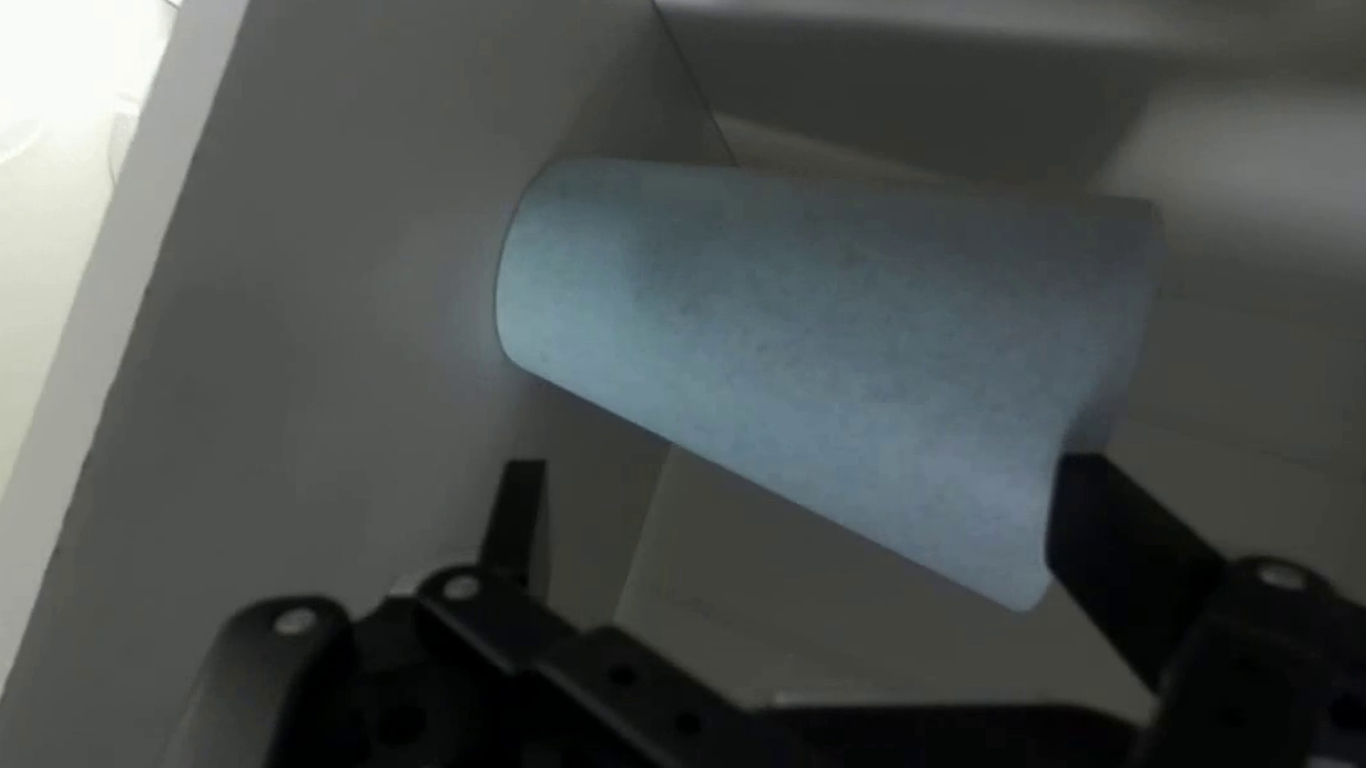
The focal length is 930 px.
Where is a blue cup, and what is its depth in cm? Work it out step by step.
Location: (824, 361)
Endpoints: (525, 191), (1108, 417)
Apparent size = sqrt((1108 - 525)^2 + (417 - 191)^2) = 625 px
Real size: about 13.2 cm
Distance = focal length * real size / apparent size = 930 * 13.2 / 625 = 19.6 cm
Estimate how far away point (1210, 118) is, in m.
0.22
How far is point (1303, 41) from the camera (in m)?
0.18
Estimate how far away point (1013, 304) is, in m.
0.17
